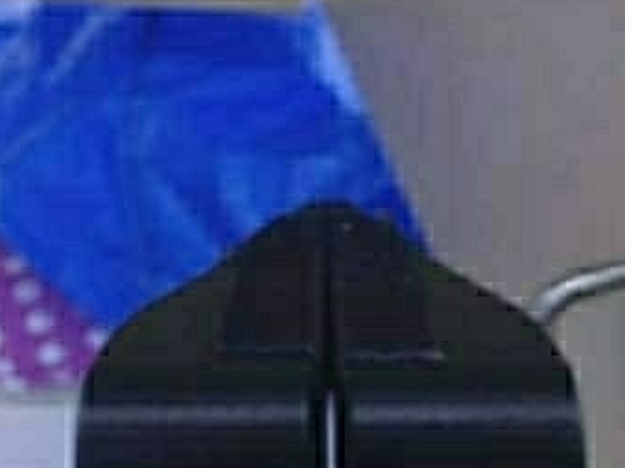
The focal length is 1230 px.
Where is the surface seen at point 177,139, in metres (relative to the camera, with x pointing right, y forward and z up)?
(-0.082, 0.753, 0.058)

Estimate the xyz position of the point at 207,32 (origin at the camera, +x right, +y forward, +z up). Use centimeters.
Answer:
(-7.0, 81.8, 13.5)

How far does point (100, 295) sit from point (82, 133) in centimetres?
10.8

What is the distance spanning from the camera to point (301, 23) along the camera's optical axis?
2.673 feet

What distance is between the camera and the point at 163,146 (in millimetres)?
761

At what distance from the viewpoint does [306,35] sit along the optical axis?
81.3cm

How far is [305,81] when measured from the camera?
0.78 metres

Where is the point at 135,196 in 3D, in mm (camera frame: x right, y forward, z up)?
(-112, 778, 24)

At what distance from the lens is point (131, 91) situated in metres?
0.79

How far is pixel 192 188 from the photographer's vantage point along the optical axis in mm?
751

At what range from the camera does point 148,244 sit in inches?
30.54

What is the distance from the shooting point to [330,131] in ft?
2.48

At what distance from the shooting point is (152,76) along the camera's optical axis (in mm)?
786
